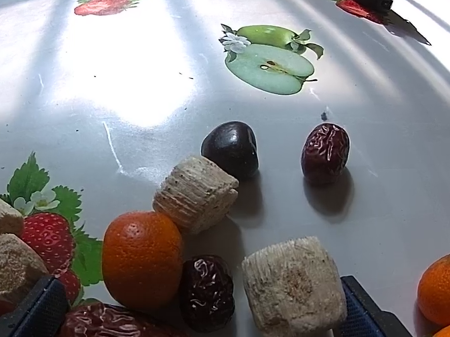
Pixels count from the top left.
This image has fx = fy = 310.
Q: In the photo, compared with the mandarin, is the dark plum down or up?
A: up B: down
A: A
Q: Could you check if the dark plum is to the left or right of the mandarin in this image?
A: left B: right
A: B
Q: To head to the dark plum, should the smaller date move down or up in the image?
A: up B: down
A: A
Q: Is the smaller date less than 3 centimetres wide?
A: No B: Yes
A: B
